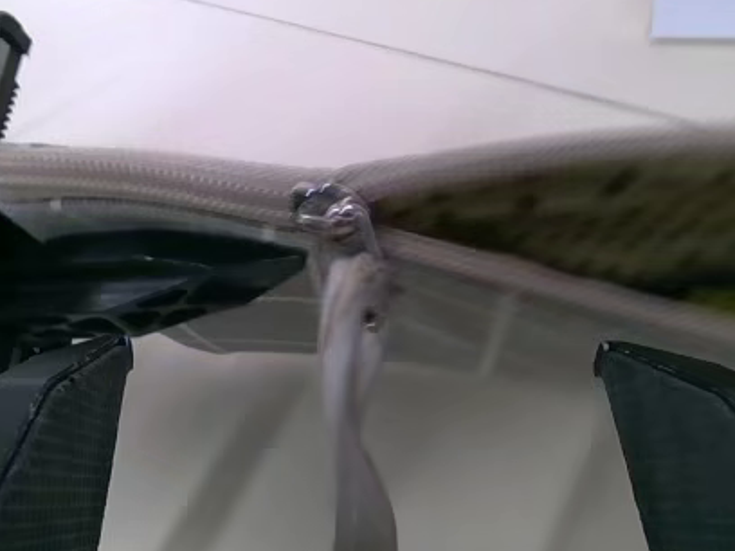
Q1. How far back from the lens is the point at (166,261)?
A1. Approx. 13.3 cm

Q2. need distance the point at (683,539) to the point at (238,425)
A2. Approx. 13.9 cm

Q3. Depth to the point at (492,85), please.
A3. Approx. 31.2 cm

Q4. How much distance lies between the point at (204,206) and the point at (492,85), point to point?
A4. Approx. 22.4 cm

